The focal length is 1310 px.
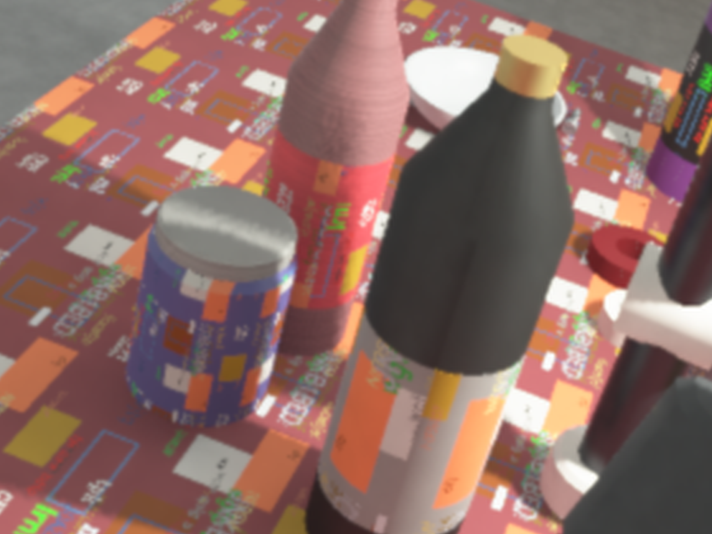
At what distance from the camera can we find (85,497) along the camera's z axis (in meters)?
0.731

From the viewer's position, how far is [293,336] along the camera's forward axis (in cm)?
86.3

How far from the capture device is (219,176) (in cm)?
103.5

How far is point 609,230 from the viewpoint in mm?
1065

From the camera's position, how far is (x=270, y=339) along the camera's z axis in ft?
2.548

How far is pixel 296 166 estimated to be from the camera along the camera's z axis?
798 millimetres

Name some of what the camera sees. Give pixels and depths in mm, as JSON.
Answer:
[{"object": "jar", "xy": [209, 306], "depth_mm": 737}, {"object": "bottle", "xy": [443, 326], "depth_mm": 622}]

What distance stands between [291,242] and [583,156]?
0.525 m

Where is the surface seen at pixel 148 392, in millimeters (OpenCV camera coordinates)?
(-122, 75, 785)

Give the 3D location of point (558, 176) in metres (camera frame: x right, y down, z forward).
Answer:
(0.095, -0.042, 0.605)

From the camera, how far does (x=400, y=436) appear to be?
2.172 ft

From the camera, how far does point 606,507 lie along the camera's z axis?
33.6 cm
